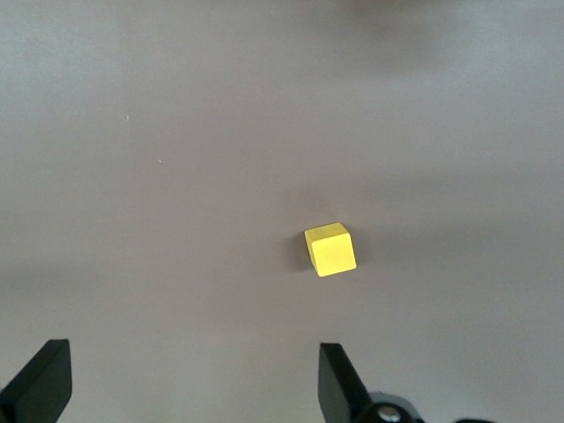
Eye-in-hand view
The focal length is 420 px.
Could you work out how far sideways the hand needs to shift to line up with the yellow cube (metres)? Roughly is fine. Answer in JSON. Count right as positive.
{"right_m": 0.14}

